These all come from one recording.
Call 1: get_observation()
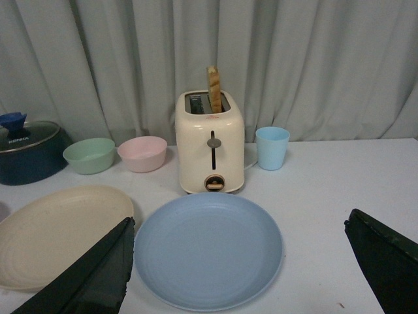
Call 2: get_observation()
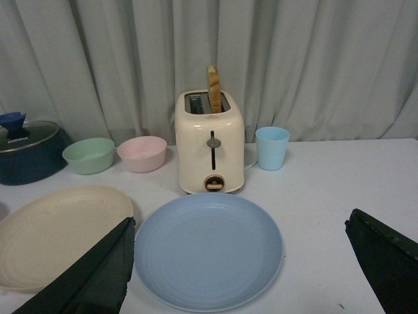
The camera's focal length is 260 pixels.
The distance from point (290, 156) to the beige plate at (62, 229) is 0.533 metres.
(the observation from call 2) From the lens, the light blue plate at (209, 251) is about 0.408 metres away.
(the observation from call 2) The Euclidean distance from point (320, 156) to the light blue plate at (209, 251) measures 0.417 metres.
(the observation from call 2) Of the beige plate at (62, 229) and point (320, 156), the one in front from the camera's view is the beige plate at (62, 229).
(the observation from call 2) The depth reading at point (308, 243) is 0.426 metres.
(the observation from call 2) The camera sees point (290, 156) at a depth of 0.669 metres.
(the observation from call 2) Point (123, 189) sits 0.569 metres from the camera.
